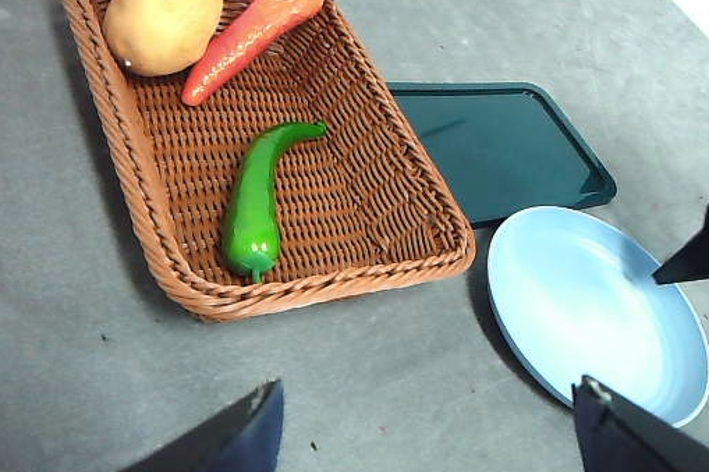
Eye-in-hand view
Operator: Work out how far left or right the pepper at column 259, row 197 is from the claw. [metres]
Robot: Left 0.103 m.
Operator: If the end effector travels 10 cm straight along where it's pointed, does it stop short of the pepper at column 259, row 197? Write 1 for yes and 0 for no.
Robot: 1
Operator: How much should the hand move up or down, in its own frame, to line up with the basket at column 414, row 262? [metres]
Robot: Down 0.054 m.
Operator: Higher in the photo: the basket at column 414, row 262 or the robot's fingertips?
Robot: The basket at column 414, row 262.
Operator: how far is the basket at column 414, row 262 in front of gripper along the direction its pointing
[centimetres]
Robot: About 23.5 cm.
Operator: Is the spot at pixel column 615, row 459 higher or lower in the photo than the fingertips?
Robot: Lower.
